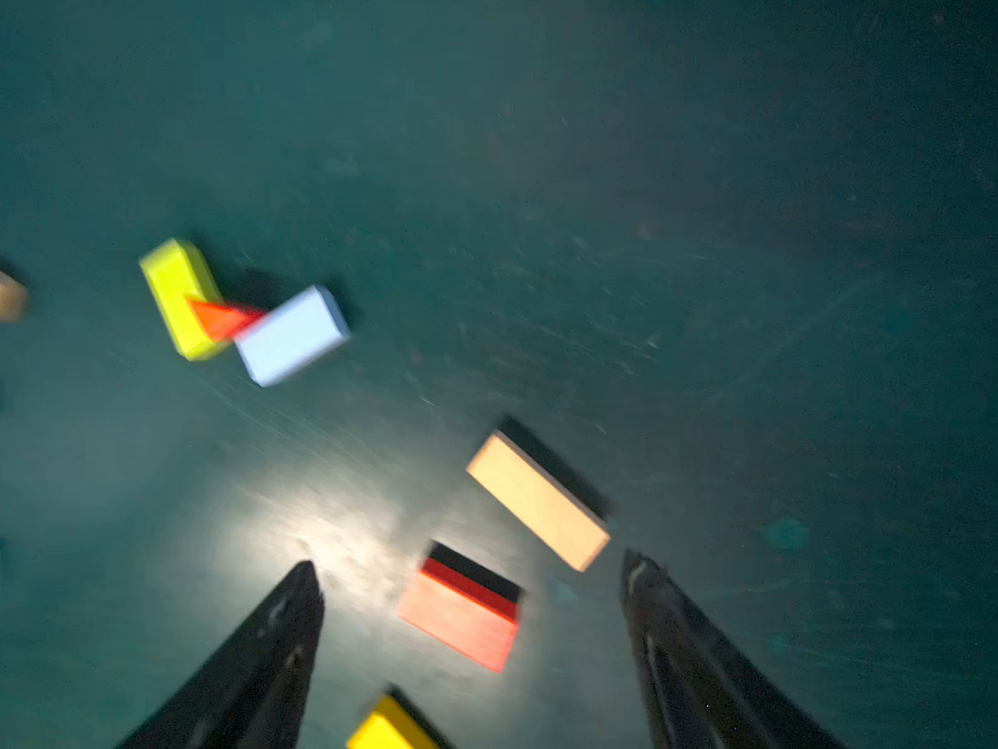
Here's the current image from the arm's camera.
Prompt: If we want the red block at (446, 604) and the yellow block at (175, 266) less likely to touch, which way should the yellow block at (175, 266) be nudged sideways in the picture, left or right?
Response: left

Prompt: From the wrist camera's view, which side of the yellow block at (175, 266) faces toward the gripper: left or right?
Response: right

